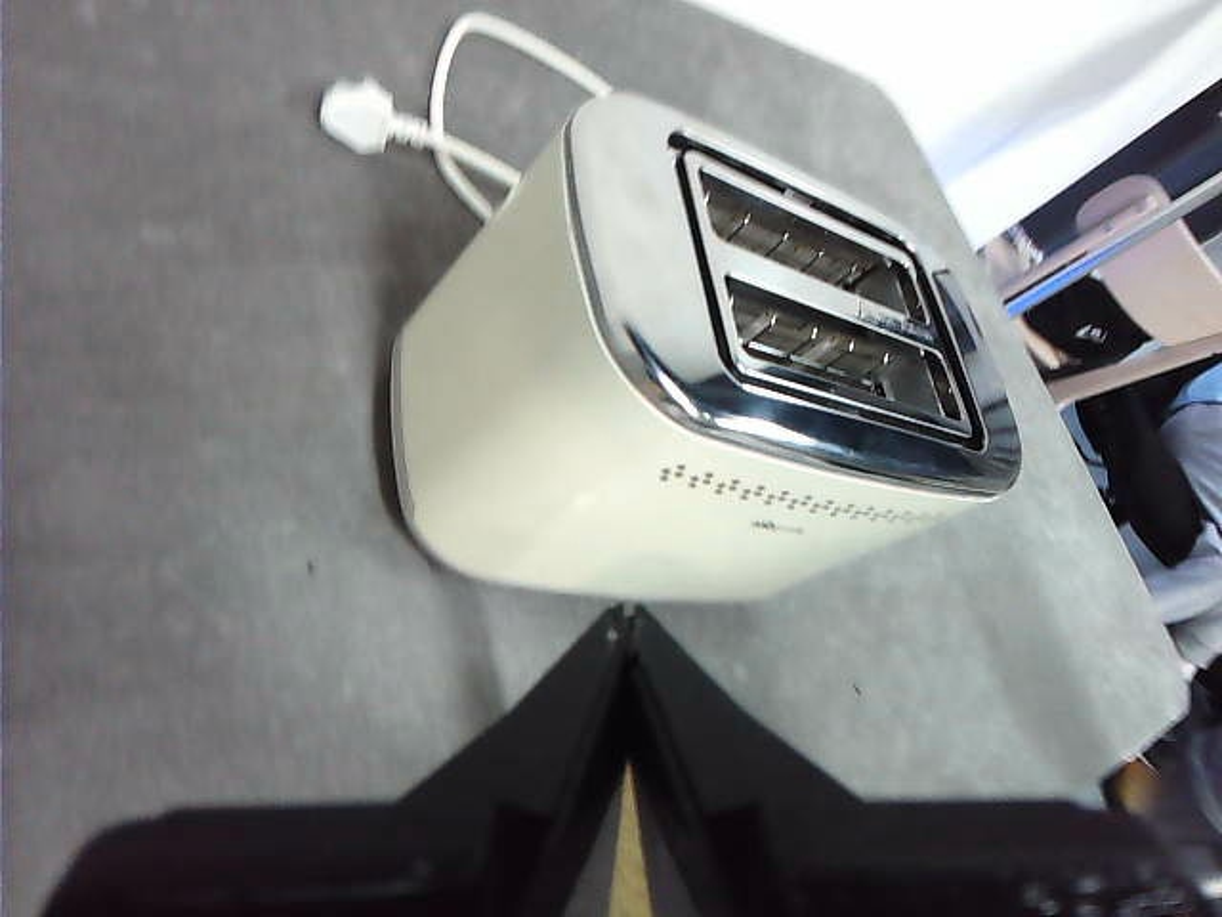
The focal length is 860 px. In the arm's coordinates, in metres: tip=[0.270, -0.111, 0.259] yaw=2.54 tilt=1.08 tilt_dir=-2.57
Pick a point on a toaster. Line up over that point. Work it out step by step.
Toaster: at (694, 381)
Going straight down, the gripper lands at: (212, 866)
Offset right in the image ≈ 0.070 m
Offset up in the image ≈ 0.124 m
Image right, in the arm's axes = (cos(yaw), sin(yaw)) = (cos(2.54), sin(2.54)) = (-0.824, 0.566)
Image up, in the arm's axes = (-sin(yaw), cos(yaw)) = (-0.566, -0.824)
Move = offset right * image right + offset up * image up = 0.070 * (-0.824, 0.566) + 0.124 * (-0.566, -0.824) = (-0.128, -0.063) m
Target = tip + move = (0.270, -0.111) + (-0.128, -0.063) = (0.142, -0.174) m
Length of the move = sqrt((-0.128)^2 + (-0.063)^2) = 0.143 m
Lined up to begin with (within 0.02 m)? 0.143 >= 0.02, so no
